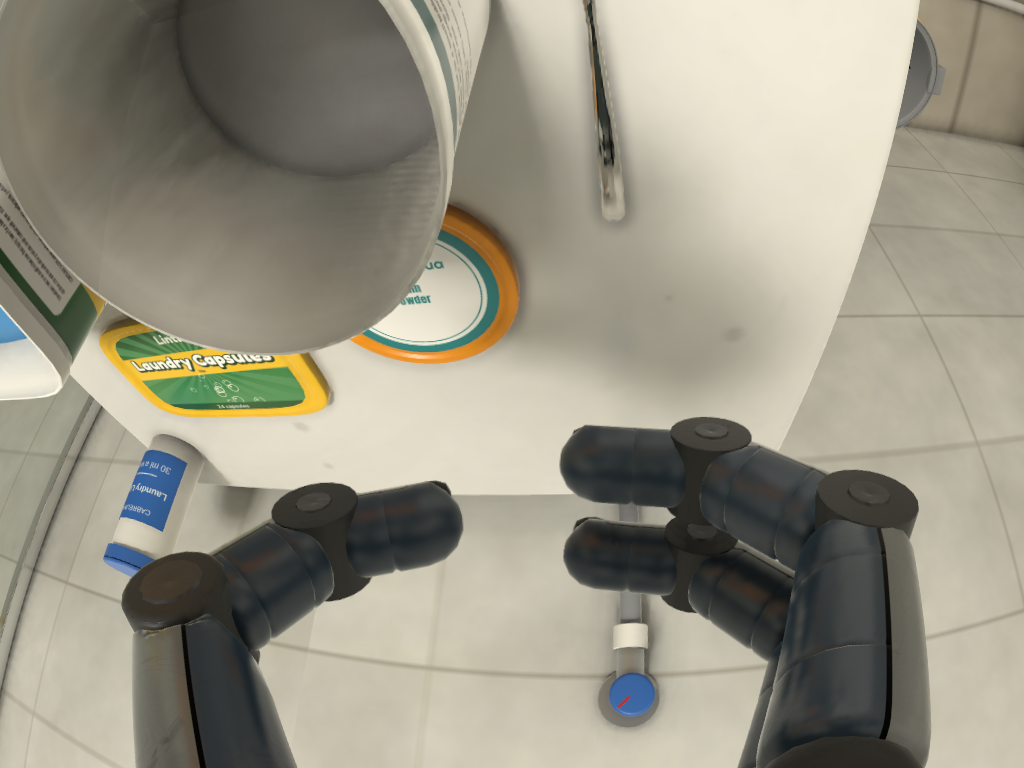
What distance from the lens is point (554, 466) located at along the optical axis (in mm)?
410

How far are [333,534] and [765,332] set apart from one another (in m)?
0.26

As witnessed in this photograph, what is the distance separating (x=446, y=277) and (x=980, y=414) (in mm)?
631

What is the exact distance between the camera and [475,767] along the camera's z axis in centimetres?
36.1

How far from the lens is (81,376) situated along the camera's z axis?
365mm

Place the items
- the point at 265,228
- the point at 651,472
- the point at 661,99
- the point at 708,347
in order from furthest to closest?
1. the point at 708,347
2. the point at 661,99
3. the point at 265,228
4. the point at 651,472

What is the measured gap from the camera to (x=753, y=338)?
278 mm

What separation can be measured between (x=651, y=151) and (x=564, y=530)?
370 mm

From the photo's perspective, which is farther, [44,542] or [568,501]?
[44,542]

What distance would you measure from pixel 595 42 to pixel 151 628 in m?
0.20

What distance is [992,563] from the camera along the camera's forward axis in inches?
14.18

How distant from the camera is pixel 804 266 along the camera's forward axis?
0.23 metres

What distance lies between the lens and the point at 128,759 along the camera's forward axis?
37.0 centimetres

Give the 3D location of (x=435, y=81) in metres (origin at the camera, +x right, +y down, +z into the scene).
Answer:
(-0.011, -0.044, 0.068)

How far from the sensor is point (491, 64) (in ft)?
0.57

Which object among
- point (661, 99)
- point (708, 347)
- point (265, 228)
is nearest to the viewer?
point (265, 228)

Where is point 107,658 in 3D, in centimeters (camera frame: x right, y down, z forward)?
(-48.6, 33.0, 44.7)

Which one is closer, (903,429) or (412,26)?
(412,26)

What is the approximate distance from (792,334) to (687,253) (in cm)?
9.1

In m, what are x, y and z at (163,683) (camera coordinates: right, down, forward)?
(-0.045, 0.039, 0.051)

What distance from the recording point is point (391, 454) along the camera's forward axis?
41.5 centimetres

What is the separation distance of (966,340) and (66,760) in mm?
1262

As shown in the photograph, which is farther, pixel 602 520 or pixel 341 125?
pixel 341 125
